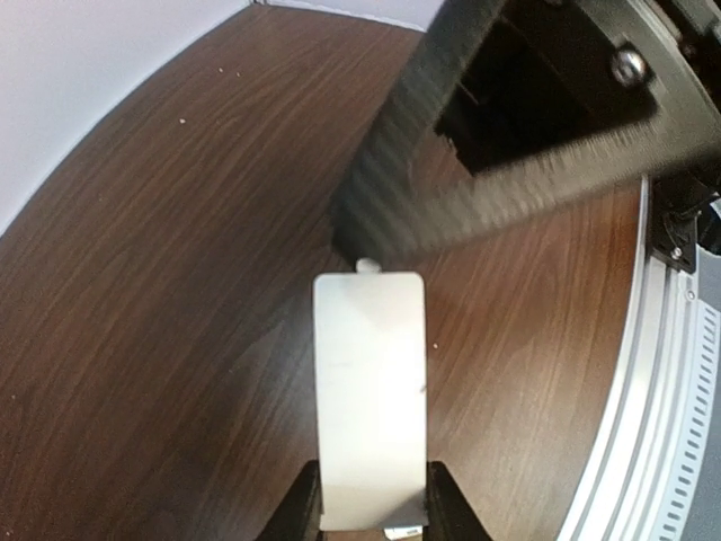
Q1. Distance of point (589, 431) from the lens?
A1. around 0.253 m

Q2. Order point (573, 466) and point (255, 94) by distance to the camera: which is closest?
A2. point (573, 466)

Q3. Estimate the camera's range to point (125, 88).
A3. around 0.474 m

